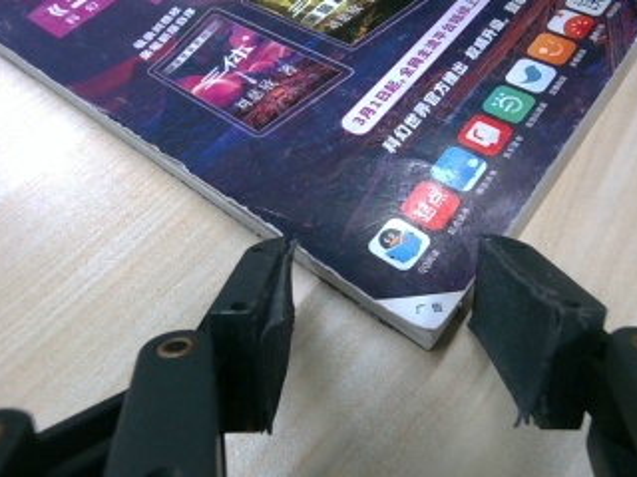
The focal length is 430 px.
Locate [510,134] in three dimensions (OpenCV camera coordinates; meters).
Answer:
(0.057, -0.031, 0.123)

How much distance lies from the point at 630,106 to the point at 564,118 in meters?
0.029

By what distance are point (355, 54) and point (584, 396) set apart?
126mm

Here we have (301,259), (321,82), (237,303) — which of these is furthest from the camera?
(321,82)

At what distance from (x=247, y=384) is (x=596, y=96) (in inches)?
5.10

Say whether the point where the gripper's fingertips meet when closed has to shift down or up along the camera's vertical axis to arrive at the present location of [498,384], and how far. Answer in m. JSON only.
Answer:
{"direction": "down", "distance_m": 0.027}

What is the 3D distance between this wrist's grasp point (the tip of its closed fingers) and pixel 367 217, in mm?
15

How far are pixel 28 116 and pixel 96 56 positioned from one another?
0.034 m

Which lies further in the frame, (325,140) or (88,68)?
(88,68)

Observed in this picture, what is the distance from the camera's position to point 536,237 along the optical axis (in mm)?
115

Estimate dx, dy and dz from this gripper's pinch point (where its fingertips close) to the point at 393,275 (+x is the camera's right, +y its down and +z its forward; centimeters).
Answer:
(0.1, 0.2, -0.4)

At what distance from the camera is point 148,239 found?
13.4 cm

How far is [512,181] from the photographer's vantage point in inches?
4.56

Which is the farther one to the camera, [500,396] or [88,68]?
[88,68]

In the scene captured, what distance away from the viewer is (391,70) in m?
0.143

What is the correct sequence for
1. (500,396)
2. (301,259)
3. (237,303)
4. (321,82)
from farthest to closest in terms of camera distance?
(321,82) → (301,259) → (500,396) → (237,303)

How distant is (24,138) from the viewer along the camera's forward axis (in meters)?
0.164

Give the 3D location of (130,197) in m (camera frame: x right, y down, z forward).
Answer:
(-0.060, -0.013, 0.143)

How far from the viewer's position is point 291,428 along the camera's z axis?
103mm

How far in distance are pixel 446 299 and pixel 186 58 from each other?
12.7cm

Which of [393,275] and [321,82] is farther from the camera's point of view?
[321,82]

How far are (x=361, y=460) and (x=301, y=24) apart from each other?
0.146 m

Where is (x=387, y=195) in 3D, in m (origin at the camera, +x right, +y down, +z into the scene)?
(0.019, -0.012, 0.120)

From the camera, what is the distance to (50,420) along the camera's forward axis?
11.3 cm

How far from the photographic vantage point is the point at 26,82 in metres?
0.180

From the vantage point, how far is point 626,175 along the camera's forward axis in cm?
12.0

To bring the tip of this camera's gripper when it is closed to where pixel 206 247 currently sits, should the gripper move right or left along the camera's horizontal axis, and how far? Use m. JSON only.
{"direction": "left", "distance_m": 0.051}
